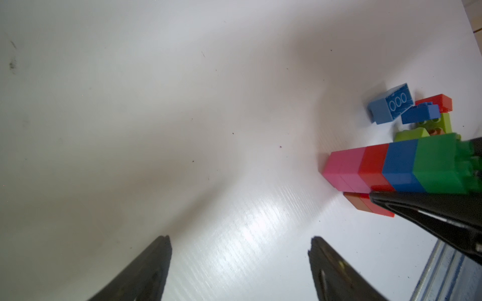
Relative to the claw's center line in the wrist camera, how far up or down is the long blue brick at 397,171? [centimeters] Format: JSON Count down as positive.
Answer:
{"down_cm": -1.3}
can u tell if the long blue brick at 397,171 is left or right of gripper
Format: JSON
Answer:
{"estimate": "right"}
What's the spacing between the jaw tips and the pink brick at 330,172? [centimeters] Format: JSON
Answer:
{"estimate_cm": 13.7}
